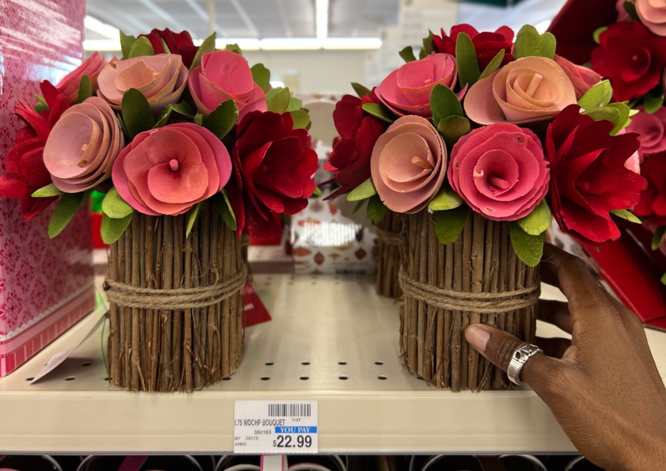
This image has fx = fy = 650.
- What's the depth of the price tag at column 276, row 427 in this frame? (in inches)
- 15.4 inches
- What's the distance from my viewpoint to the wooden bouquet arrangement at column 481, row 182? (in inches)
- 14.0 inches
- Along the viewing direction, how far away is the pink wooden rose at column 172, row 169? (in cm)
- 36.3 centimetres
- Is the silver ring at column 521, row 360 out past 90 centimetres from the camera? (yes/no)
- no
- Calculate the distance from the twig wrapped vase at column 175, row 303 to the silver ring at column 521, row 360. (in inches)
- 8.0 inches
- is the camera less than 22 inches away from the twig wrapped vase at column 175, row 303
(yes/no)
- yes
